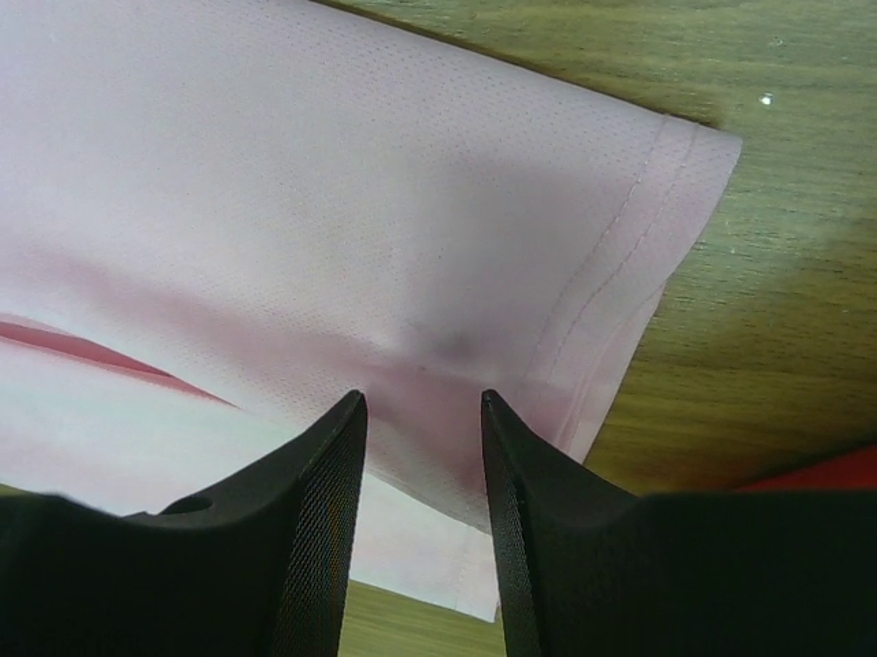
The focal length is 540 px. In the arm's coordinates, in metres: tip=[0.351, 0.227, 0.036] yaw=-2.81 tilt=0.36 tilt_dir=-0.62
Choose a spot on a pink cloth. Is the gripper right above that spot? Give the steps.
Pink cloth: pixel (291, 204)
Where the gripper would land: (433, 367)
Error right in the picture ≈ -0.038 m
Error up in the picture ≈ 0.048 m
Picture right, in the arm's axes = (cos(yaw), sin(yaw)) = (cos(-2.81), sin(-2.81)) = (-0.946, -0.326)
Picture up, in the arm's axes = (-sin(yaw), cos(yaw)) = (0.326, -0.946)
Move = error right × picture right + error up × picture up = -0.038 × (-0.946, -0.326) + 0.048 × (0.326, -0.946) = (0.052, -0.033) m
Goal = tip + move = (0.351, 0.227) + (0.052, -0.033) = (0.403, 0.194) m
Length of the move = √(0.052² + (-0.033)²) = 0.062 m
Lined up (within 0.02 m)? 0.062 ≥ 0.02, so no
